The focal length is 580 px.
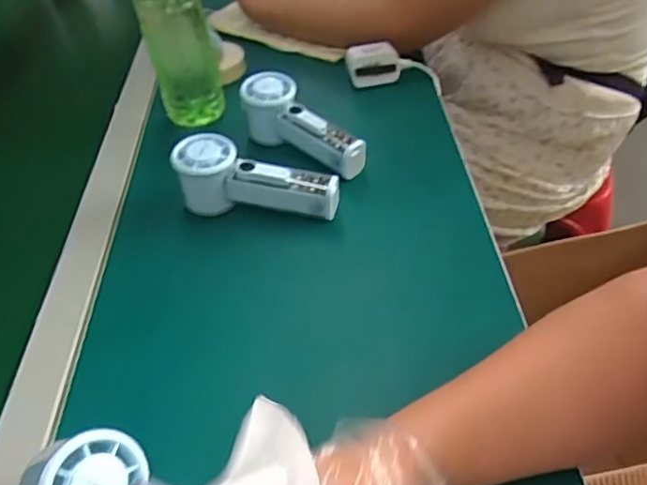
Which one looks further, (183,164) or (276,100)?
(276,100)

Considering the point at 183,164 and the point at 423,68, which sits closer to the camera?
the point at 183,164

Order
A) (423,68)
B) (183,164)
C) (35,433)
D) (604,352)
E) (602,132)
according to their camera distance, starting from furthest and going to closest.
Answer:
1. (602,132)
2. (423,68)
3. (183,164)
4. (35,433)
5. (604,352)

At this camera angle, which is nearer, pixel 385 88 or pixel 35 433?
pixel 35 433

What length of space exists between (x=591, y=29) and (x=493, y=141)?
201 millimetres

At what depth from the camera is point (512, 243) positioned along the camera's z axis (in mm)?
947

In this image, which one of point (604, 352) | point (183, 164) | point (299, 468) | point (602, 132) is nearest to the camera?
point (299, 468)

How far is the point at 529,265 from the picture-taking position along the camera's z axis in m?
0.906

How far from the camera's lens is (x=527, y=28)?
0.718m

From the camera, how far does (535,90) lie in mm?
782

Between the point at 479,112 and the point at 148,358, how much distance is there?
0.571m

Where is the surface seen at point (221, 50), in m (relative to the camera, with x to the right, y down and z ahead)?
(-0.127, -0.242, 0.737)

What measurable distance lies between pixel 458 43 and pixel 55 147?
1284 millimetres

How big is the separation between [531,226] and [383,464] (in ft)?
2.337

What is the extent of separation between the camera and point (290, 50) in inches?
31.34

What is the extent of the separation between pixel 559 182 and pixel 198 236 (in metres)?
0.564

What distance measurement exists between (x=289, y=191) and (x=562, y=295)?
611 millimetres

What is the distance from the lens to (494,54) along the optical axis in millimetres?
799

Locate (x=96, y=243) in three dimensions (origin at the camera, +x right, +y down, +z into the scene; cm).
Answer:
(-20.7, 0.1, 54.6)

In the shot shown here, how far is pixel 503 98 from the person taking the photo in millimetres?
812

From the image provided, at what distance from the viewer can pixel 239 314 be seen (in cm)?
58.2

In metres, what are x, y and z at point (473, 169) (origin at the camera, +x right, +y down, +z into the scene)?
(0.222, -0.108, 0.840)

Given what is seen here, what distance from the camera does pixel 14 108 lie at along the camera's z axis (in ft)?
5.364
